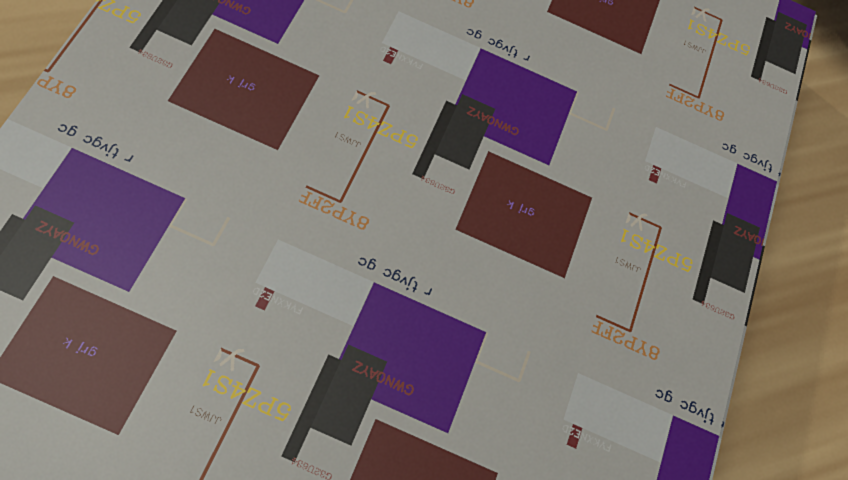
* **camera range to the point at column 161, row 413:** 17 cm
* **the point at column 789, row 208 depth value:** 25 cm
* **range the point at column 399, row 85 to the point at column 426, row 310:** 5 cm
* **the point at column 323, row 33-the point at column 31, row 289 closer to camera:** the point at column 31, row 289
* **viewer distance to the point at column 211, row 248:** 19 cm
